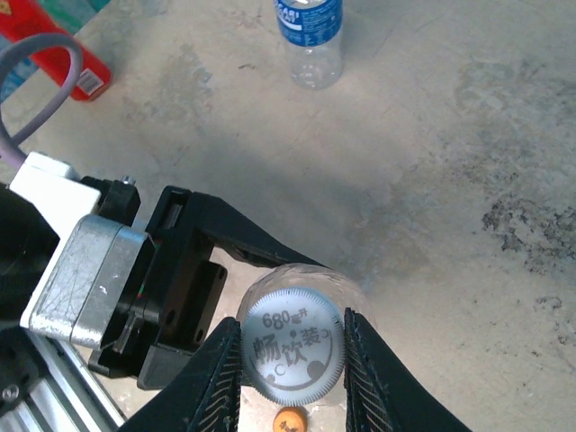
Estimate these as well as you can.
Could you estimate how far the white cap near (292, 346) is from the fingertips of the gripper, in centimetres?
0.4
